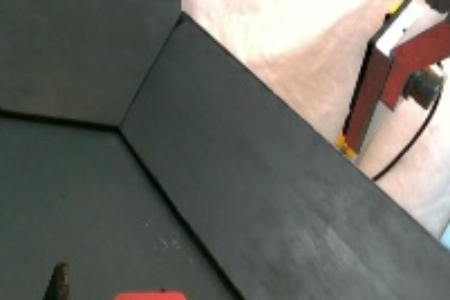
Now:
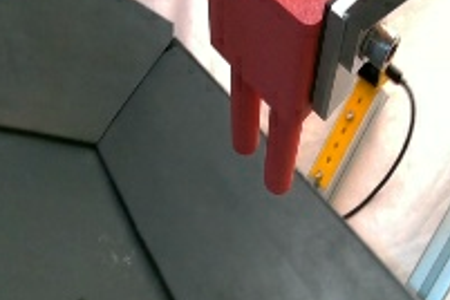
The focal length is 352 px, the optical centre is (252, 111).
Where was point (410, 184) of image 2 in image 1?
[434, 148]
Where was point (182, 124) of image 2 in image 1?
[207, 101]
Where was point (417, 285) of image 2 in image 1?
[449, 241]
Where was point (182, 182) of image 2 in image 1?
[217, 160]
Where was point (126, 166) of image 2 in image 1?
[155, 148]
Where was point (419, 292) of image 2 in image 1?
out of view
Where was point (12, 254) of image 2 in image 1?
[73, 249]
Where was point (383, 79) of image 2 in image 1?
hidden
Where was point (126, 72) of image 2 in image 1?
[141, 50]
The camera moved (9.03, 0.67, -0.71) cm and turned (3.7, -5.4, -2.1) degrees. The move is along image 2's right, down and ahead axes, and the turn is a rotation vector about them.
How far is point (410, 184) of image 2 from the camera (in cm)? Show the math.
Match in image 1: (434, 148)
Lens distortion: small, but non-square pixels can throw off triangulation
Depth by eye ≈ 48.5 cm
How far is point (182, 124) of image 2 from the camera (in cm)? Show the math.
Match in image 1: (207, 101)
Lens distortion: small
Without the rotation = (207, 101) rotated by (-3.7, 5.4, 2.1) degrees = (240, 123)
Disparity in x = 240 - 182 = 58 px
Pixels from centre = 240 - 252 = -12 px
Depth = (focal length * move right - pixels from centre * move ahead) / disparity = (352 * 9.03 - (-12) * (-0.71)) / 58 = (3178.56 - 8.52) / 58 = 3170.04 / 58 = 54.7 cm
